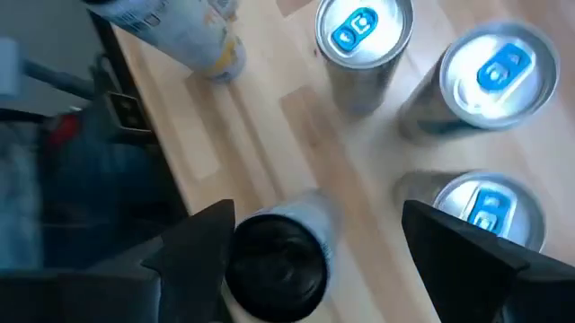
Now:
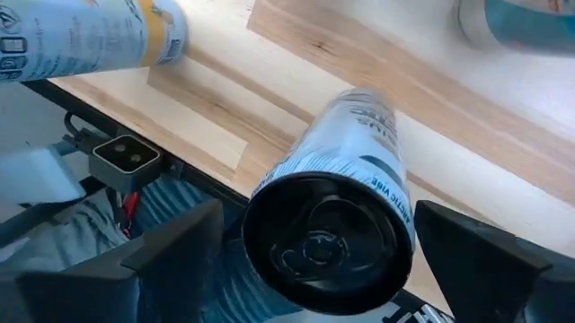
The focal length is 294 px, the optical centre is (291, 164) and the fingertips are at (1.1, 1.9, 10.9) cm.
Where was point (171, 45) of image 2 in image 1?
[223, 73]
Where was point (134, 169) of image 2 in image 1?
[126, 126]
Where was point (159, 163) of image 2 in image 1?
[144, 135]
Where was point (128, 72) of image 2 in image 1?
[176, 63]
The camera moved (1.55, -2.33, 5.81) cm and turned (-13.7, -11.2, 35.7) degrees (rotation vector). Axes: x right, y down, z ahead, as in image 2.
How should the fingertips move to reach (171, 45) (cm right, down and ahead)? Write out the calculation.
Same point in image 1: (223, 73)
Lens distortion: small
With the camera's turn undone = (223, 73) rotated by (13.7, 11.2, -35.7) degrees = (212, 43)
Shift in x = 212 - 171 = 41 px
Pixels from centre = 212 - 291 = -79 px
Depth = (focal length * move right - pixels from centre * move ahead) / shift = (294 * 1.55 - (-79) * 5.81) / 41 = (455.7 - (-458.99)) / 41 = 914.69 / 41 = 22.3 cm
Right of the camera = (x - centre x) * depth / focal length = (171 - 291) * 22.3 / 294 = -9.1 cm
Down from the camera = (y - centre y) * depth / focal length = (45 - 164) * 22.3 / 294 = -9.0 cm
Offset = (right, down, depth) - fingertips = (-9.1, -9.0, 22.3) - (1.1, 1.9, 10.9) = (-10.2, -10.9, 11.4) cm
Between the fingers? no
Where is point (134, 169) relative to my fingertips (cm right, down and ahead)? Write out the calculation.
Same point in image 1: (126, 126)
Lens distortion: small
With the camera's turn undone = (126, 126) rotated by (13.7, 11.2, -35.7) degrees = (177, 145)
Shift in x = 177 - 134 = 43 px
Pixels from centre = 177 - 291 = -114 px
Depth = (focal length * move right - pixels from centre * move ahead) / shift = (294 * 1.55 - (-114) * 5.81) / 43 = (455.7 - (-662.34)) / 43 = 1118.04 / 43 = 26.0 cm
Right of the camera = (x - centre x) * depth / focal length = (134 - 291) * 26.0 / 294 = -13.9 cm
Down from the camera = (y - centre y) * depth / focal length = (169 - 164) * 26.0 / 294 = 0.4 cm
Offset = (right, down, depth) - fingertips = (-13.9, 0.4, 26.0) - (1.1, 1.9, 10.9) = (-15.0, -1.5, 15.1) cm
Between the fingers? no
